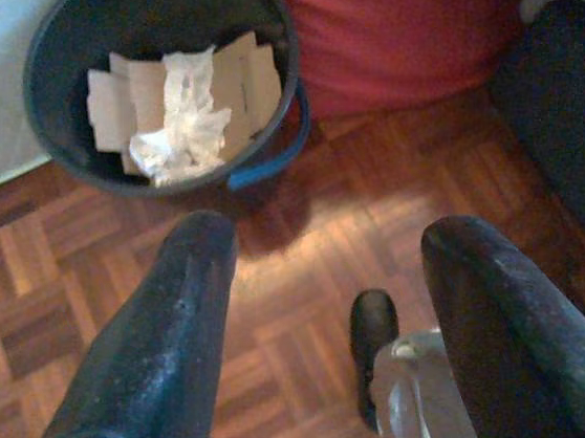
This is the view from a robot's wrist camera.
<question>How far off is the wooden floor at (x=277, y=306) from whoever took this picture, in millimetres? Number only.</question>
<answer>655</answer>
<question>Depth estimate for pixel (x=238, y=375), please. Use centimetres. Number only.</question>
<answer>63.8</answer>
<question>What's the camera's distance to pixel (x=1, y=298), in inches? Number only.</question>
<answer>27.3</answer>
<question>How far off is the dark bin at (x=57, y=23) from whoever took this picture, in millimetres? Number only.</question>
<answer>478</answer>
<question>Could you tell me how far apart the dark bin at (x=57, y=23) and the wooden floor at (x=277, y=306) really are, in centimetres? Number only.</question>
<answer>47.0</answer>
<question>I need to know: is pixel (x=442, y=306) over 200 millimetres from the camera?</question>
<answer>No</answer>
